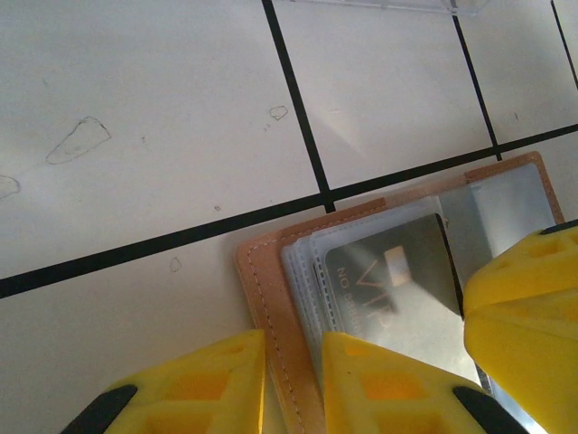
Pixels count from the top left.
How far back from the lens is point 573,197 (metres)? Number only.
0.19
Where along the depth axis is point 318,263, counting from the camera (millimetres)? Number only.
99
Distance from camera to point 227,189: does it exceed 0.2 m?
No.
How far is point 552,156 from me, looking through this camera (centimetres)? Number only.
19
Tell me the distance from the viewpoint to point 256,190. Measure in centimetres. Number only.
11
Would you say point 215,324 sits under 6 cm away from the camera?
No.
